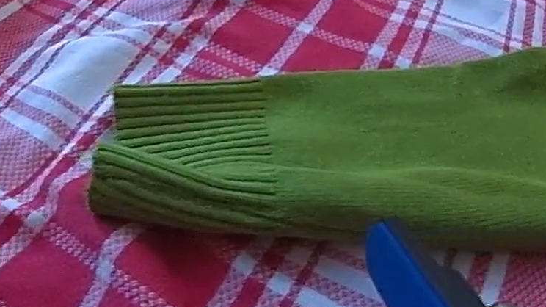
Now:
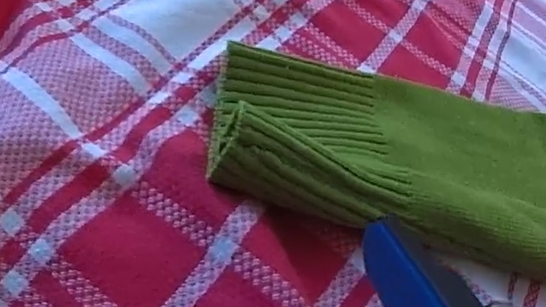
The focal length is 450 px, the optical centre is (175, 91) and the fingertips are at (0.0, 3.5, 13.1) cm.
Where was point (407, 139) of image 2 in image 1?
[296, 134]
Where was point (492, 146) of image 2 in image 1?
[412, 114]
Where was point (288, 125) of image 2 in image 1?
[149, 151]
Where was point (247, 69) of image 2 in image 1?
[131, 106]
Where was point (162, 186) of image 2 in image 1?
[64, 224]
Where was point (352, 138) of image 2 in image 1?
[232, 147]
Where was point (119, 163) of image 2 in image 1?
[30, 211]
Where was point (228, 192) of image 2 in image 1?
[110, 221]
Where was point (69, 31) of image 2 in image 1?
out of view
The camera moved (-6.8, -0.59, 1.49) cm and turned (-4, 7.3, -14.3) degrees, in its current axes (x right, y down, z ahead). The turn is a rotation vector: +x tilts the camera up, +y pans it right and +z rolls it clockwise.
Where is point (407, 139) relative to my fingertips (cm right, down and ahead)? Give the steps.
In image 1: (296, 134)
Lens distortion: too large to triangulate
Depth ≈ 15.7 cm
Right of the camera ≈ 9.0 cm
Down from the camera ≈ 1.9 cm
Offset = (right, down, depth) − fingertips = (9.0, 1.9, 15.7) − (0.0, 3.5, 13.1) = (9.0, -1.6, 2.6) cm
Between the fingers? no
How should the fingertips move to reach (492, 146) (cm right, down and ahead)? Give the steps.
In image 1: (412, 114)
Lens distortion: too large to triangulate
Depth ≈ 16.1 cm
Right of the camera ≈ 13.9 cm
Down from the camera ≈ 2.4 cm
Offset = (right, down, depth) − fingertips = (13.9, 2.4, 16.1) − (0.0, 3.5, 13.1) = (13.9, -1.1, 3.0) cm
Between the fingers? no
